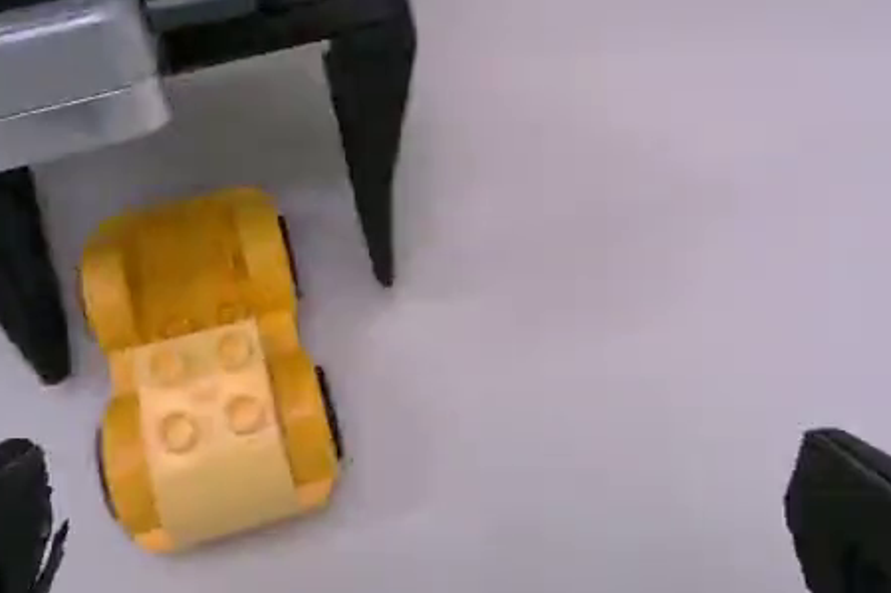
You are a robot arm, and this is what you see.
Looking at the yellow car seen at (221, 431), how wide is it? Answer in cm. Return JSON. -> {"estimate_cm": 5.0}
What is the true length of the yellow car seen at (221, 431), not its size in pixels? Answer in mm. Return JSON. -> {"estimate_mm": 91}
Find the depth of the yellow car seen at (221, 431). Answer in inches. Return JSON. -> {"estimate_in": 7.5}
